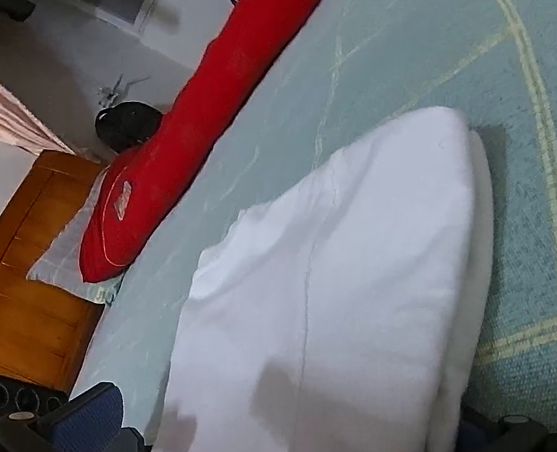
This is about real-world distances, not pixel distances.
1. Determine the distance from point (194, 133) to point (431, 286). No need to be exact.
roughly 81 cm
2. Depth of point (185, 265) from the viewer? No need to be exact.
Roughly 56 cm from the viewpoint.
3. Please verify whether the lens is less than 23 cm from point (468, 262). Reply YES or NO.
YES
